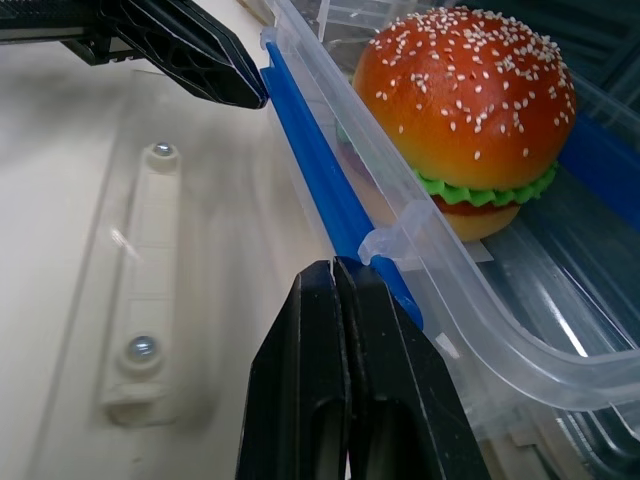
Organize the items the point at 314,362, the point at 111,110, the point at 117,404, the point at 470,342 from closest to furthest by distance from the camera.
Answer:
the point at 314,362 → the point at 470,342 → the point at 117,404 → the point at 111,110

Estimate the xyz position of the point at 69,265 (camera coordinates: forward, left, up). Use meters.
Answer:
(0.170, 0.107, -0.012)

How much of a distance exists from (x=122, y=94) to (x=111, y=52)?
7.4 centimetres

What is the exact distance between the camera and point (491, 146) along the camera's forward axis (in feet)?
0.496

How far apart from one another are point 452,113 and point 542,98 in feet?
0.121

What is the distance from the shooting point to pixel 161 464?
0.424 ft

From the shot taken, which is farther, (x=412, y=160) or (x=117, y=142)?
(x=117, y=142)

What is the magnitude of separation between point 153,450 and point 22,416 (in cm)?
4.5

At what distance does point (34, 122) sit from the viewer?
223mm

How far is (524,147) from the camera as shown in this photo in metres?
0.153

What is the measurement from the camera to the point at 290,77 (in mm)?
155

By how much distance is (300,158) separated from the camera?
0.462ft

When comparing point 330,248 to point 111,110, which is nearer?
point 330,248

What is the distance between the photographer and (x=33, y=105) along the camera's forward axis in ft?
0.762

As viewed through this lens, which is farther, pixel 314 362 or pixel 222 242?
pixel 222 242

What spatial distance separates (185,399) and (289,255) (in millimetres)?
86

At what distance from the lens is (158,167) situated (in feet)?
0.645

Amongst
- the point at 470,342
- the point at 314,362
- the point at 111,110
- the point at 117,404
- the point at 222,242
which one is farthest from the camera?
the point at 111,110

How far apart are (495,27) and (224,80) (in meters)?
0.116

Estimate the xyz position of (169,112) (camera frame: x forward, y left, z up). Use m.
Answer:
(0.261, 0.097, 0.083)

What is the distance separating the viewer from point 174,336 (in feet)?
0.515

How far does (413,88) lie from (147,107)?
0.183m

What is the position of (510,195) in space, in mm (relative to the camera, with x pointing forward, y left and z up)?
(169, -84, 18)
